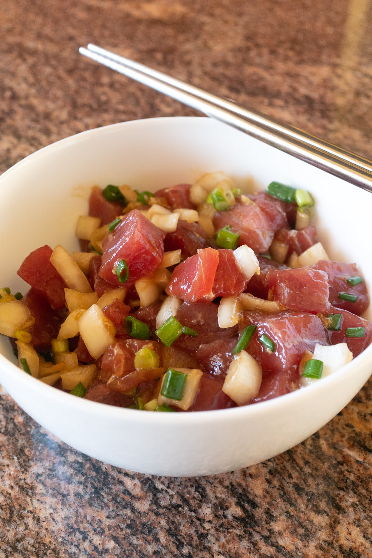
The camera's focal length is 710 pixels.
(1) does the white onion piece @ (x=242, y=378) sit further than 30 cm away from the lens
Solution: no
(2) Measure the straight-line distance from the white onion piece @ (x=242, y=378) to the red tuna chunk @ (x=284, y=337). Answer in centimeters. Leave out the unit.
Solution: 2.1
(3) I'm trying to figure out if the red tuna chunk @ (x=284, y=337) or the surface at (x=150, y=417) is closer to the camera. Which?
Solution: surface at (x=150, y=417)
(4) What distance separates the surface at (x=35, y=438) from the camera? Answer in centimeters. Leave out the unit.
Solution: 26.2
